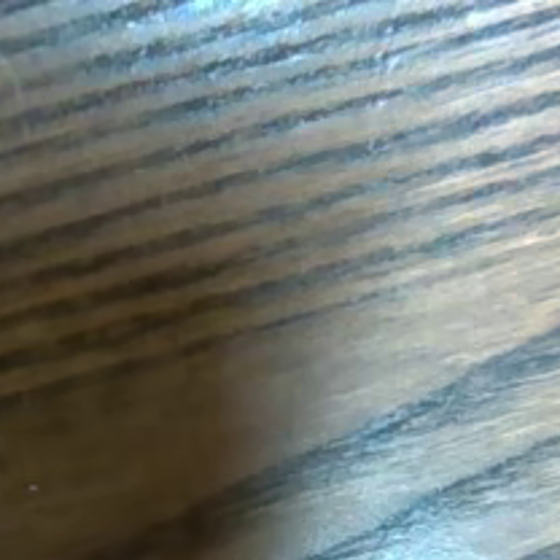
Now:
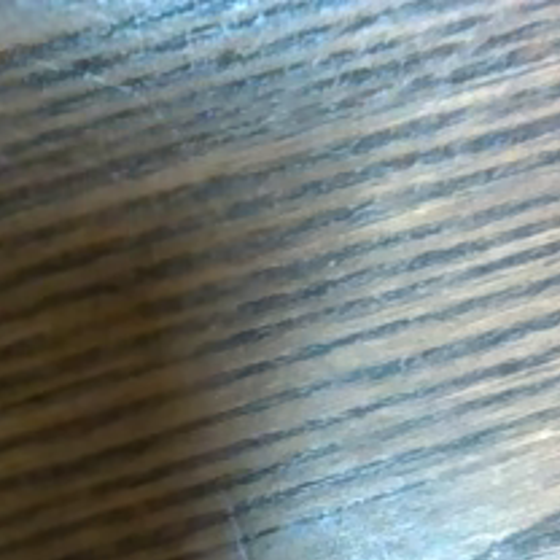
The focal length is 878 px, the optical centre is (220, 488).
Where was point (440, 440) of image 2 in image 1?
[413, 240]
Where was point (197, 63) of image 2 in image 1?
out of view
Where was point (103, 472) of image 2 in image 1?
[44, 258]
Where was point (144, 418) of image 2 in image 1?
[87, 197]
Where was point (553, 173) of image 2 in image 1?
out of view
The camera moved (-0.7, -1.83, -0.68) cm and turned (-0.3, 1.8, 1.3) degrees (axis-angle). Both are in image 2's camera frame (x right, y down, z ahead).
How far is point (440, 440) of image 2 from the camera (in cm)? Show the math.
Same point in image 1: (413, 240)
Lens distortion: small
Corrected for the turn = (413, 240) rotated by (0.3, -1.8, -1.3) degrees = (379, 233)
Disparity in y = 233 - 440 = -207 px
Pixels from centre = 233 - 488 = -255 px
Depth = (focal length · move down - pixels from centre · move ahead) / disparity = (878 · (-1.83) - (-255) · (-0.68)) / (-207) = (-1606.74 - 173.4) / (-207) = -1780.14 / (-207) = 8.6 cm
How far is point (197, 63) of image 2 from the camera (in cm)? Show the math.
Same point in image 1: out of view, so can't triangulate
Depth ≈ 7.0 cm
